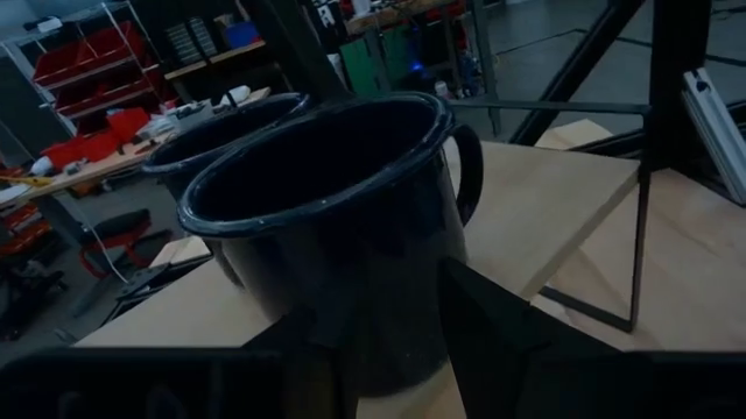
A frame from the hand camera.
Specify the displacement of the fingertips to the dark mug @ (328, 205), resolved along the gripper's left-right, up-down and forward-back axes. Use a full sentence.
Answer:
Getting the fingertips onto the dark mug @ (328, 205) requires moving 0.9 inches to the left, 0.9 inches up and 0.1 inches back.
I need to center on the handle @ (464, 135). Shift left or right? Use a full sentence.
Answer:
To bring the tool in line with the handle @ (464, 135), nudge it right.
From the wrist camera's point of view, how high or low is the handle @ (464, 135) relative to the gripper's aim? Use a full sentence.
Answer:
Measured in the wrist cam image, the handle @ (464, 135)'s vertical distance from the end effector's aim line is 1.3 inches up.
